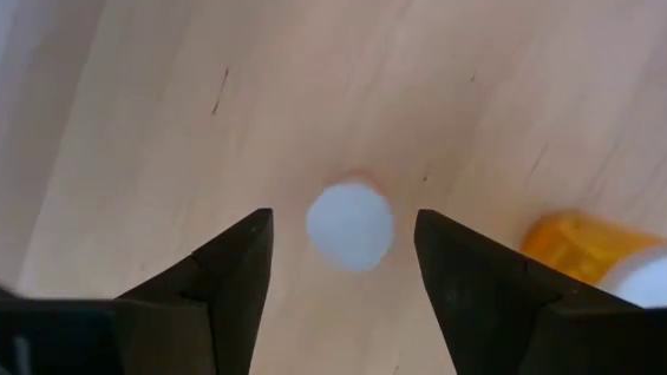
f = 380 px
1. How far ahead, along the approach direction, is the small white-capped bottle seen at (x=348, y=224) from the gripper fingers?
Roughly 7 mm ahead of the tips.
